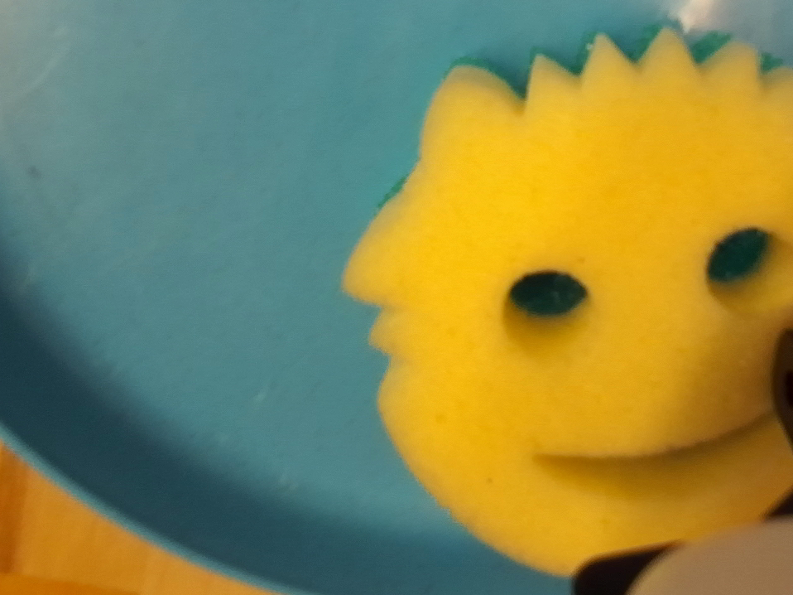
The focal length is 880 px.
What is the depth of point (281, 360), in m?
0.190
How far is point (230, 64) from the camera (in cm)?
16.3
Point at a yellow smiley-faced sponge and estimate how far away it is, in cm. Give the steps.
Location: (618, 213)
Edges: (483, 540), (747, 45)
Size in pixels = sqrt((747 - 483)**2 + (540 - 45)**2) = 561 px
Real size ~ 9.8 cm
Depth = focal length * real size / size in pixels = 880 * 9.8 / 561 = 15.4 cm
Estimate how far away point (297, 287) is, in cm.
18.3
